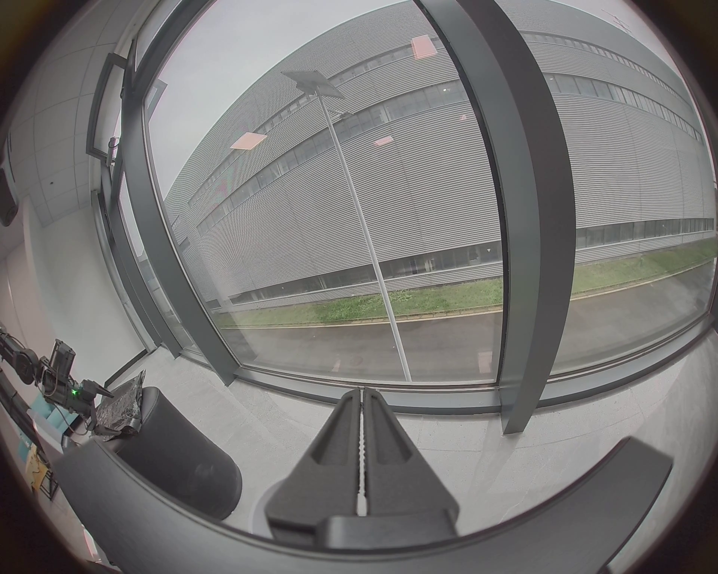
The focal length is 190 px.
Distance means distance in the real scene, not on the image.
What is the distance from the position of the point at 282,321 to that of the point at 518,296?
0.771 m

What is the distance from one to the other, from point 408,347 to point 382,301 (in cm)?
18.1

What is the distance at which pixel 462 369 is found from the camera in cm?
55.8

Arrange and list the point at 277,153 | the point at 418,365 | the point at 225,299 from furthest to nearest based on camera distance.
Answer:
the point at 225,299
the point at 418,365
the point at 277,153

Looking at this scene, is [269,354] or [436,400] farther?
[269,354]

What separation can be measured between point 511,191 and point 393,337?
19.47 inches

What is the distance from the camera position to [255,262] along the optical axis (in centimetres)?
65.9

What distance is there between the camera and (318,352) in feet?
2.489

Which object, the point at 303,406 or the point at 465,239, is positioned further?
the point at 303,406

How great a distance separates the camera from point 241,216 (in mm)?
589

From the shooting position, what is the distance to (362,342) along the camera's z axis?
64.9 cm

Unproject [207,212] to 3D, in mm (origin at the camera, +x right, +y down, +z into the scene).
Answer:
(-616, -312, 637)

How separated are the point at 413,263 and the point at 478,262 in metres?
0.158

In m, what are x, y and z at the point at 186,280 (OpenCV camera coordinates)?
(-0.977, -0.043, 0.880)

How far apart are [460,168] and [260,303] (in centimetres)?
80.6

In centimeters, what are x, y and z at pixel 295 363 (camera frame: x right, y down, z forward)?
(-29.8, 35.6, 86.2)

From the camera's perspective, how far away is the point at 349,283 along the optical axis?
563 mm

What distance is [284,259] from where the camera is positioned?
0.605m

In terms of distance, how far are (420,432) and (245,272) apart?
2.827ft

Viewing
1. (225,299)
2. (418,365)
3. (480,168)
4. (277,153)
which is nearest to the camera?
(480,168)

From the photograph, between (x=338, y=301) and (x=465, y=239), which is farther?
(x=338, y=301)

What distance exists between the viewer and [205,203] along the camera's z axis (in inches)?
24.49

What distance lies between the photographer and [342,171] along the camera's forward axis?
0.425 m
